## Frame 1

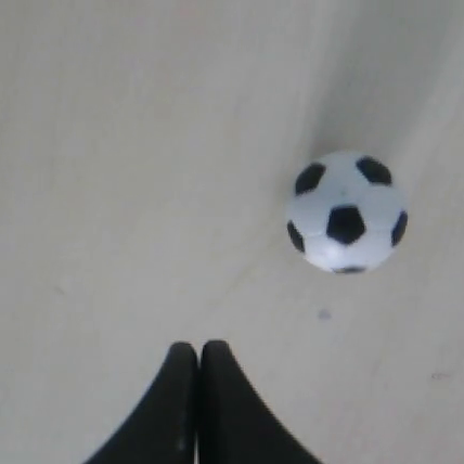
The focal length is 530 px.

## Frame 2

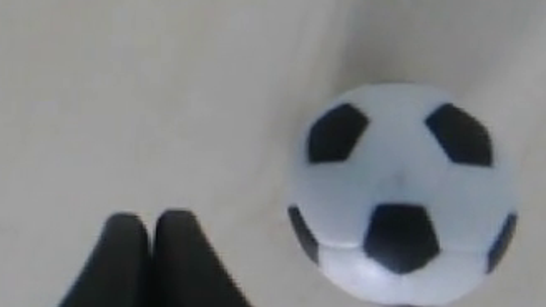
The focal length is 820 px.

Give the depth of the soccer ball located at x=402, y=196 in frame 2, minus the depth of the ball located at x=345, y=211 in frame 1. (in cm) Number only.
-2.8
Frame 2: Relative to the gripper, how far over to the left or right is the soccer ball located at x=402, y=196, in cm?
3.4 right
